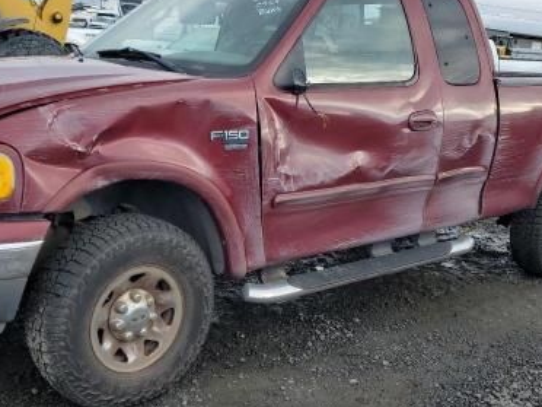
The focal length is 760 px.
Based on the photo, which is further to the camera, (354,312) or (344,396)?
(354,312)

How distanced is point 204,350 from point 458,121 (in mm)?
1950

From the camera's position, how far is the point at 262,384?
12.1ft

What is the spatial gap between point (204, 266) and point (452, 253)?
1.94m

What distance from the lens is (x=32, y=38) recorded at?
965cm

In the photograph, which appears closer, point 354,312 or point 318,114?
point 318,114

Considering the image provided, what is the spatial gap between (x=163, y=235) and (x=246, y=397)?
2.92ft

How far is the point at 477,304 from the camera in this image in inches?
199

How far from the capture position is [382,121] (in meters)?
4.01

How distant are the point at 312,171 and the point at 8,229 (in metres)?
1.52

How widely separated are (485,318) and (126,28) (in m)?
2.81

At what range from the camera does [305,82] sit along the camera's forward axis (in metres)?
3.63

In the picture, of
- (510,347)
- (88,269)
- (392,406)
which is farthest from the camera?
(510,347)

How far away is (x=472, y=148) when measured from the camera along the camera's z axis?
4.61 meters

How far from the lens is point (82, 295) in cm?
301

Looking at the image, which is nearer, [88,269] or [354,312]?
[88,269]

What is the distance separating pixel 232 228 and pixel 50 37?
757cm

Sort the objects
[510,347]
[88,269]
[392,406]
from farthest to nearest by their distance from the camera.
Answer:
[510,347] → [392,406] → [88,269]

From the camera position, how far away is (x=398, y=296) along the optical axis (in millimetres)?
5052

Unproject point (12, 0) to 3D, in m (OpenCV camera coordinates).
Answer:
(-3.64, -2.85, 10.59)

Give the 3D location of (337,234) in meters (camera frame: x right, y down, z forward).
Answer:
(0.34, 0.16, 4.01)

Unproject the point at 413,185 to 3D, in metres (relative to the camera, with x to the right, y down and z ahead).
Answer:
(0.79, -0.10, 4.29)

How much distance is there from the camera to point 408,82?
4.23 m
